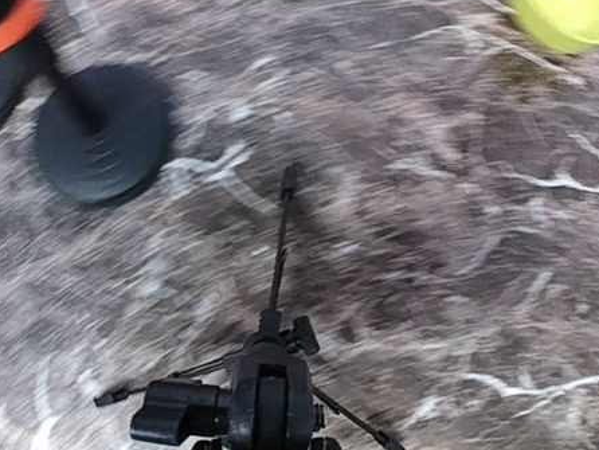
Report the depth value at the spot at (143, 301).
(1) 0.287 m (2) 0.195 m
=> 1
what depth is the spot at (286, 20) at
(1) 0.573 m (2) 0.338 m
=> 2
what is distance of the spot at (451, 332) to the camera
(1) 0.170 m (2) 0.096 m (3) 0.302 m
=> 3
